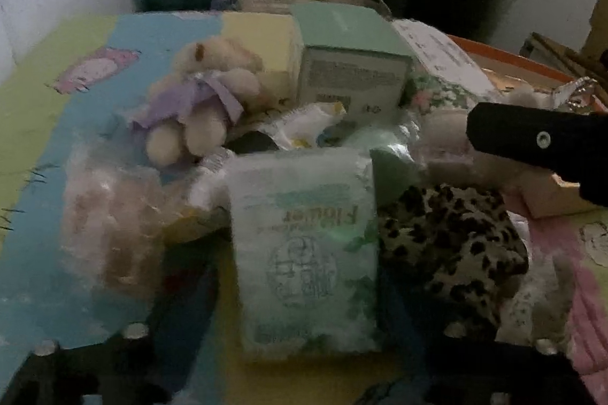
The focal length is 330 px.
Which one is more distant from the lens: the mint green box @ [348, 56] or the pale green tissue pack @ [304, 213]?
I think the mint green box.
Would the pale green tissue pack @ [304, 213] make it through a 9.2 cm-wide passage? Yes or no?
yes
Using depth, how far is the pale green tissue pack @ [304, 213] from the mint green box @ [348, 56], in cm? Roughly is fine.
10 cm
